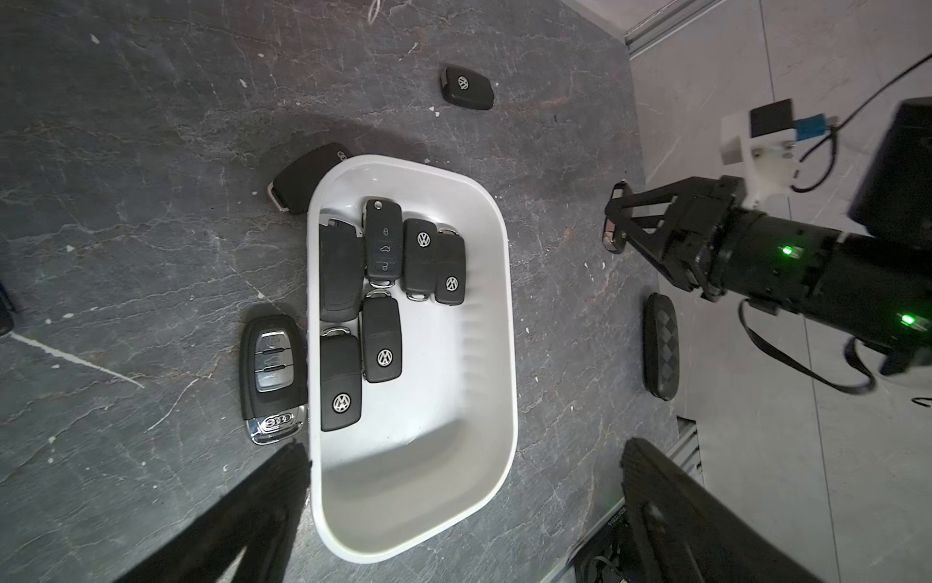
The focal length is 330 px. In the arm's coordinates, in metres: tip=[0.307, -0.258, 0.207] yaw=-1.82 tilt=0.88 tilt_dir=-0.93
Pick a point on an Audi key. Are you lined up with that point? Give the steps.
Audi key: at (274, 374)
Going straight down, the gripper lands at: (316, 390)
Gap right in the picture ≈ -0.026 m
Gap up in the picture ≈ 0.011 m
Picture right, in the arm's axes = (cos(yaw), sin(yaw)) = (cos(-1.82), sin(-1.82)) = (-0.247, -0.969)
Picture up, in the arm's axes = (-sin(yaw), cos(yaw)) = (0.969, -0.247)
Move = gap right · picture right + gap up · picture up = -0.026 · (-0.247, -0.969) + 0.011 · (0.969, -0.247) = (0.017, 0.022) m
New position = tip + move = (0.307, -0.258) + (0.017, 0.022) = (0.324, -0.236) m
Length of the move = √(0.017² + 0.022²) = 0.028 m
Lined up (within 0.02 m)? 0.028 ≥ 0.02, so no
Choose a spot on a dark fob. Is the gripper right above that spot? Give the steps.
Dark fob: at (307, 177)
Going straight down, the gripper lands at: (316, 390)
Gap right in the picture ≈ -0.018 m
Gap up in the picture ≈ 0.143 m
Picture right, in the arm's axes = (cos(yaw), sin(yaw)) = (cos(-1.82), sin(-1.82)) = (-0.247, -0.969)
Picture up, in the arm's axes = (-sin(yaw), cos(yaw)) = (0.969, -0.247)
Move = gap right · picture right + gap up · picture up = -0.018 · (-0.247, -0.969) + 0.143 · (0.969, -0.247) = (0.143, -0.018) m
New position = tip + move = (0.307, -0.258) + (0.143, -0.018) = (0.450, -0.276) m
Length of the move = √(0.143² + (-0.018)²) = 0.144 m
Lined up (within 0.02 m)? 0.144 ≥ 0.02, so no
